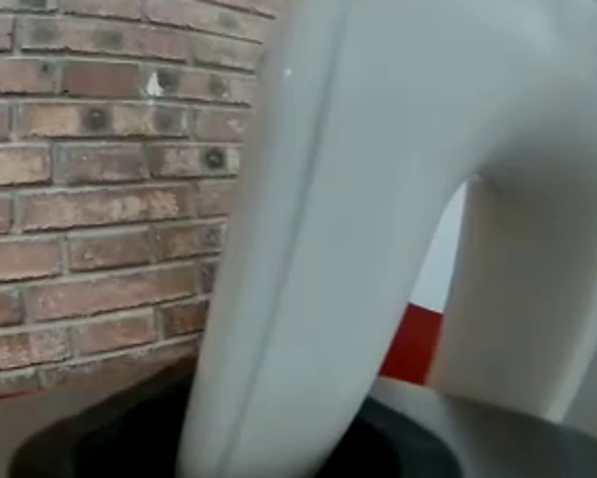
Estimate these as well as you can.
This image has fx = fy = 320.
<question>Tell me how far it is between the handle at <388, 162> and the surface at <147, 193>. Give it in inches. A rough figure will do.</question>
<answer>16</answer>
<question>What's the camera's distance to the handle at <388, 162>, in inches? A rough figure will do.</question>
<answer>2</answer>
<question>For this image, determine the depth of the surface at <147, 193>. Give it in inches. A rough figure will do.</question>
<answer>15</answer>
<question>Estimate depth: the surface at <53, 244>. Give it in inches. A rough figure will do.</question>
<answer>13</answer>
<question>Estimate depth: the surface at <210, 99>. Give it in inches. A rough figure will do.</question>
<answer>17</answer>
<question>How far off is the surface at <24, 277> from whoever took this picture, in inches? A rough figure will do.</question>
<answer>12</answer>
<question>What's the distance to the surface at <63, 154> from the camera position, in inches? A rough figure will do.</question>
<answer>12</answer>
<question>Report the depth value at the surface at <126, 321>. Give it in inches. A rough figure will do.</question>
<answer>15</answer>
